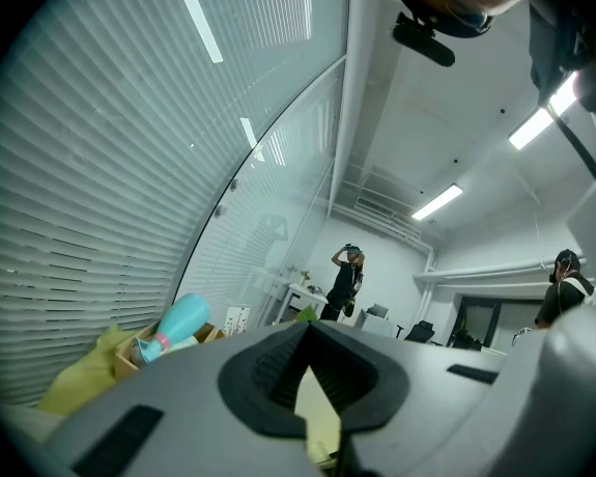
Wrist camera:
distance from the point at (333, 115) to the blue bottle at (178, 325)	1.49 m.
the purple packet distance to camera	Not in this picture.
